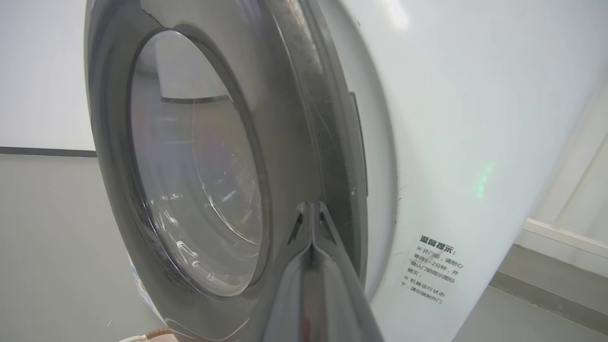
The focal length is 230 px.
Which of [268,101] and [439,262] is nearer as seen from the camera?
[268,101]

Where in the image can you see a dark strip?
(47, 152)

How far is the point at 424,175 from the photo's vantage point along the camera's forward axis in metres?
0.17

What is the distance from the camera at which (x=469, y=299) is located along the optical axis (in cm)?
16.0

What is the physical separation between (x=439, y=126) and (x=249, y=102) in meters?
0.12

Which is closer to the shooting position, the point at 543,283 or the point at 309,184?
the point at 309,184

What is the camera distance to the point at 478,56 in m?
0.12

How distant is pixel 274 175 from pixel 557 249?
48.43 inches

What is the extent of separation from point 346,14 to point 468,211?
159 millimetres

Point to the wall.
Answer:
(43,71)

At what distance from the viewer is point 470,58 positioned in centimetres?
12.3

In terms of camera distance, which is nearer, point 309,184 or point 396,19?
point 309,184

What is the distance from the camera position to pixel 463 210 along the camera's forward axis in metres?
0.15

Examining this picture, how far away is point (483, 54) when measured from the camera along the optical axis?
119 mm

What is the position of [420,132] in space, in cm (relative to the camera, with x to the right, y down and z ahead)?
(8.3, -4.0, 16.3)

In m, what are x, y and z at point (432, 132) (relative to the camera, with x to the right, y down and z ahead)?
(0.089, -0.040, 0.158)

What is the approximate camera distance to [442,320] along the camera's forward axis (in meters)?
0.18

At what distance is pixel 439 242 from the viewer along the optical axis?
6.91 inches
